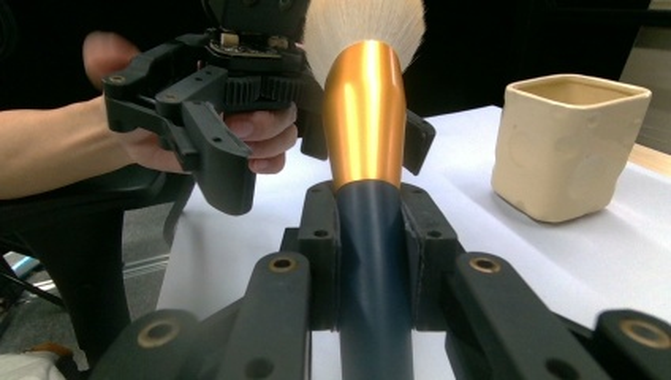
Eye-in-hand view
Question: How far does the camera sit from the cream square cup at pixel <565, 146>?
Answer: 26.0 cm

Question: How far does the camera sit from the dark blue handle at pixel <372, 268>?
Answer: 7.6 cm

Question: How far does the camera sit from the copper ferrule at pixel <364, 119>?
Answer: 8.9 cm

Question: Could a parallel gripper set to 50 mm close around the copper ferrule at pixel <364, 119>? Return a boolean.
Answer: True

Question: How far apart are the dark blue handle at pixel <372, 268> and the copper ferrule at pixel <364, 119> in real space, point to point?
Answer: 3.8 cm

